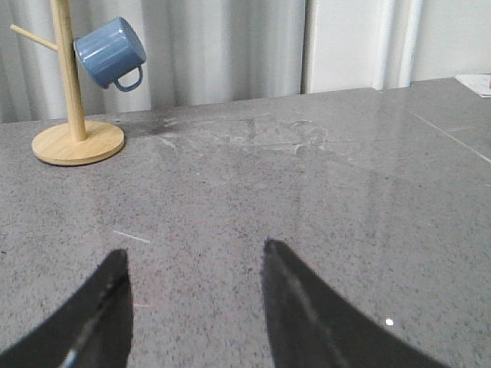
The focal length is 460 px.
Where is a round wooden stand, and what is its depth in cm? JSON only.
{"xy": [55, 147], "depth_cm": 63.1}
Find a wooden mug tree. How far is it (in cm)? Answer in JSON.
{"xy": [77, 142], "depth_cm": 64.1}
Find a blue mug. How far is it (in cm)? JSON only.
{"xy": [111, 51], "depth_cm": 56.7}
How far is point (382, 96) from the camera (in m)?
0.786
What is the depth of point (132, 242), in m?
0.449
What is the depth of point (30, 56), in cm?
73.7
